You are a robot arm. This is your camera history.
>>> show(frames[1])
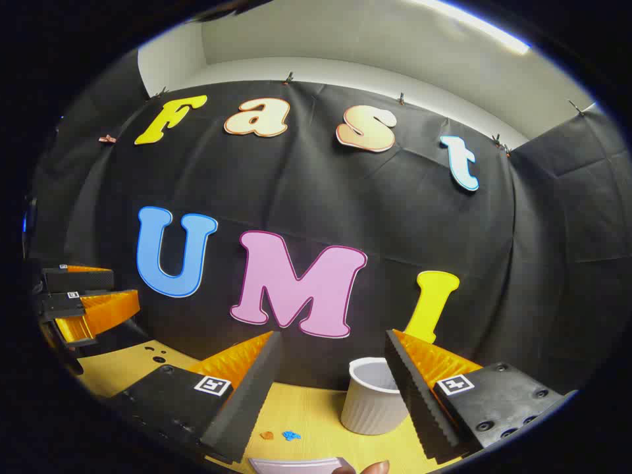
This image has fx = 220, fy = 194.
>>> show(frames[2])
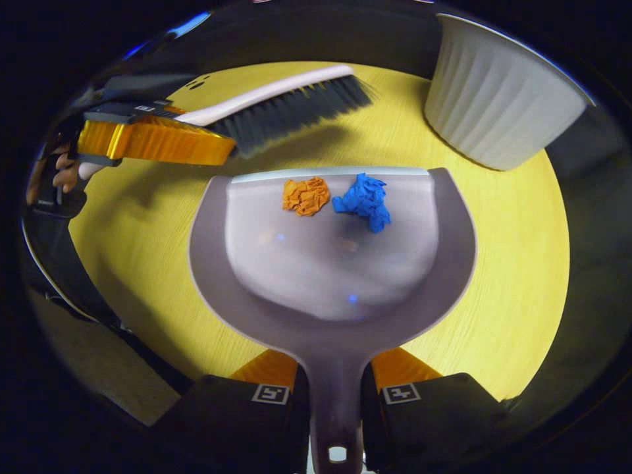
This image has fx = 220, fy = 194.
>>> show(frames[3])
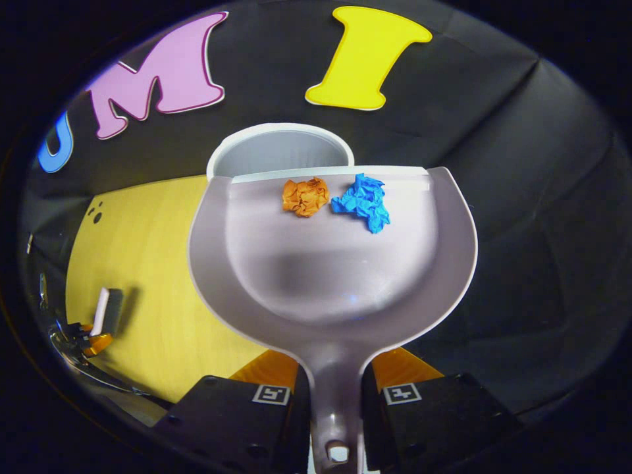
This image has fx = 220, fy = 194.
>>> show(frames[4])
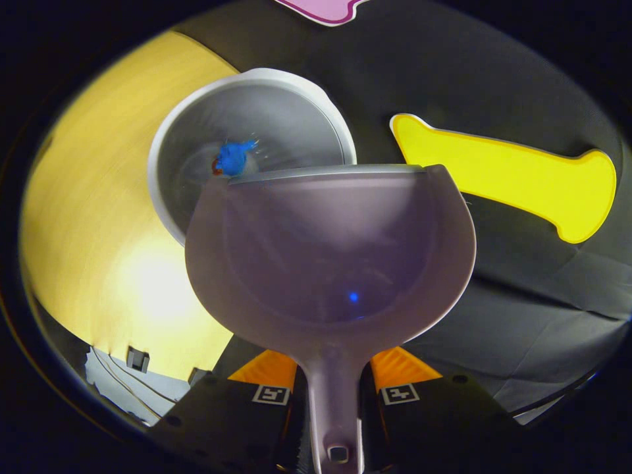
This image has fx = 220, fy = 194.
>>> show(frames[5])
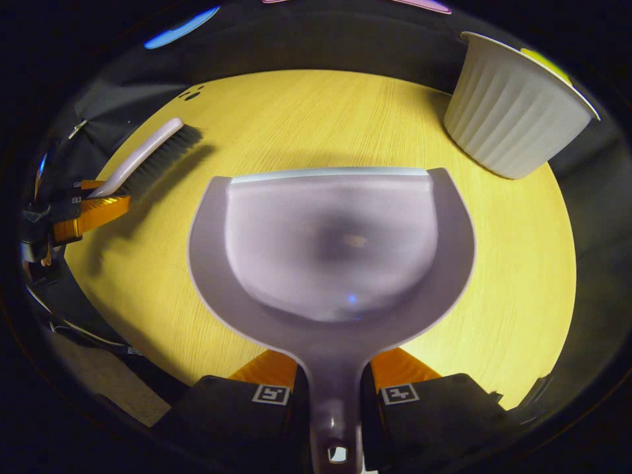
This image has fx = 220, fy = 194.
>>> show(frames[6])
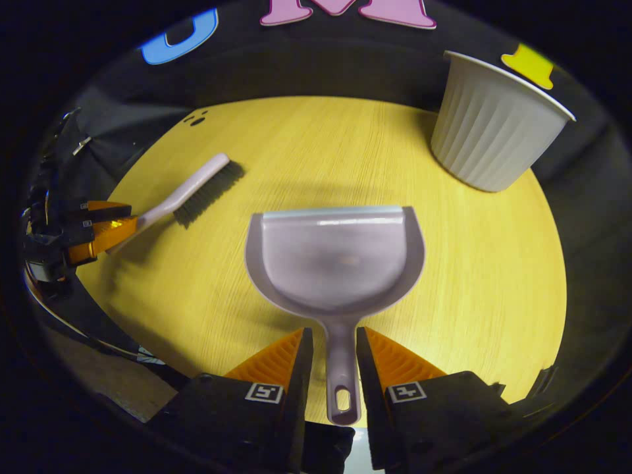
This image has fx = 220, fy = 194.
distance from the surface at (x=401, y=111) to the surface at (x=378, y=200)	306 mm.
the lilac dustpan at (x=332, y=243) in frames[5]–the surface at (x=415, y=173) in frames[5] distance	103 mm.
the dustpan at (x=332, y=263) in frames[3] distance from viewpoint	163 mm.
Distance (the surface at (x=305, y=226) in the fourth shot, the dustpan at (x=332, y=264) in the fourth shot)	42 mm.
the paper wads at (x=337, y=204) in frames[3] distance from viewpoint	171 mm.
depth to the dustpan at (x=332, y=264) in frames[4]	170 mm.
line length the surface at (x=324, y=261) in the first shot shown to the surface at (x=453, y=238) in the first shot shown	434 mm.
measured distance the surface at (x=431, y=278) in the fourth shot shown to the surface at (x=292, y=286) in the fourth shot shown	111 mm.
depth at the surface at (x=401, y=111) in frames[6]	362 mm.
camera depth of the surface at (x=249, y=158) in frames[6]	329 mm.
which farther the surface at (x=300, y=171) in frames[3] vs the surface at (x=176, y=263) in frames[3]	The surface at (x=176, y=263) in frames[3].
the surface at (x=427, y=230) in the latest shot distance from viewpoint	226 mm.
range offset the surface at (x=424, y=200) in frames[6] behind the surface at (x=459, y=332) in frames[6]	83 mm.
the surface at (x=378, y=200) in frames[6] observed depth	254 mm.
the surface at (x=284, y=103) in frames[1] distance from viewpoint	626 mm.
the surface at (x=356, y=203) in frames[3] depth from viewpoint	165 mm.
